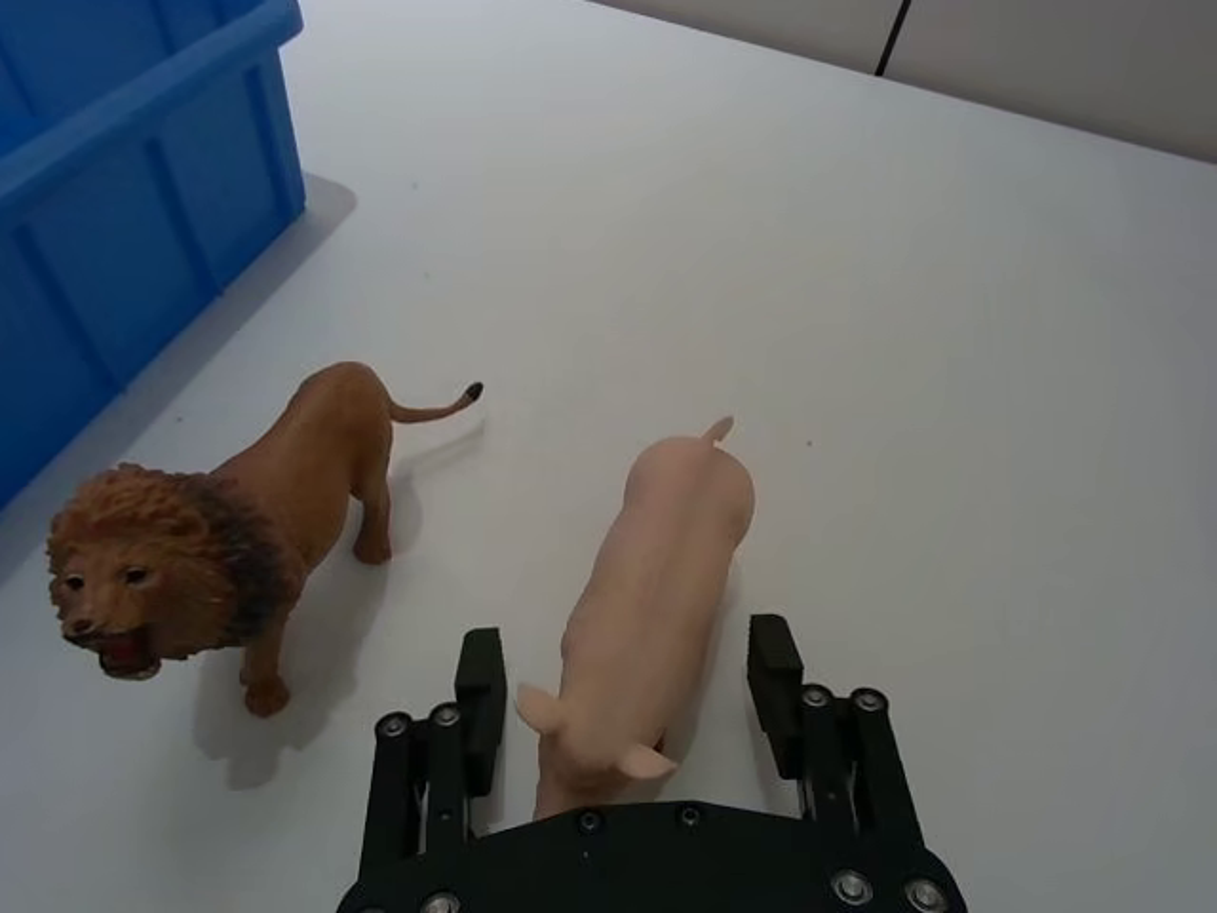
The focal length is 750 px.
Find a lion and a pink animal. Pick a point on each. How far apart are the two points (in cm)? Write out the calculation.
Lion: pixel (212, 543), depth ≈ 12.3 cm
Pink animal: pixel (656, 573), depth ≈ 15.2 cm
Gap across the image ≈ 7.6 cm
Depth gap = 15.2 − 12.3 = 2.9 cm
Distance = √(gap across the image² + depth gap²) = √(7.6² + 2.9²) = 8.1 cm
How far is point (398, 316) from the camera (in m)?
0.251
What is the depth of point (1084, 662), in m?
0.196
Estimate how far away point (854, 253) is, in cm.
30.1
